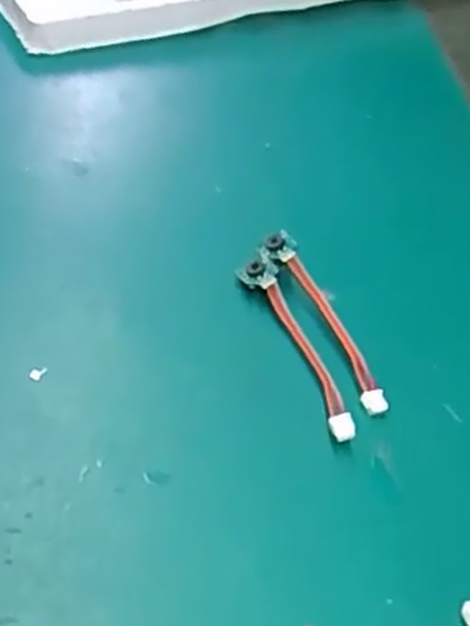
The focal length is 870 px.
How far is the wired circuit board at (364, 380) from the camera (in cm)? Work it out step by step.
Endpoints: (270, 234), (385, 413)
True span ≈ 8.6 cm
Span in the image = sqrt((385 - 270)^2 + (413 - 234)^2) = 213 px
Depth = focal length * true span / span in the image = 870 * 8.6 / 213 = 35.1 cm
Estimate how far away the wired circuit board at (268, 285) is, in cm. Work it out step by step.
Endpoints: (249, 261), (354, 437)
True span ≈ 8.1 cm
Span in the image = sqrt((354 - 249)^2 + (437 - 261)^2) = 205 px
Depth = focal length * true span / span in the image = 870 * 8.1 / 205 = 34.4 cm
